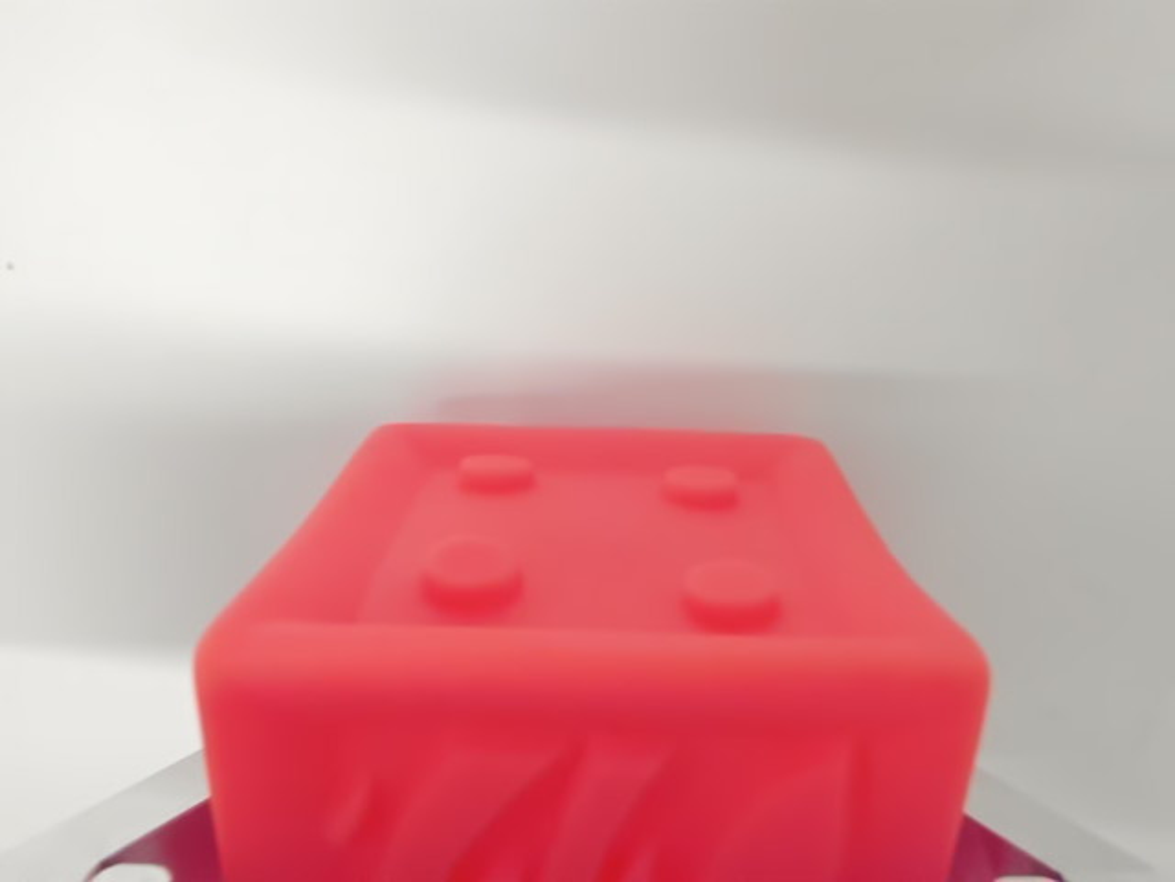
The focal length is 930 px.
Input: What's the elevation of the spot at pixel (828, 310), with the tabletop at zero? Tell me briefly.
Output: Its height is 0 centimeters.
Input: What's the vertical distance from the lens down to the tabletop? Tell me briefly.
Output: The camera is at 12 centimeters.
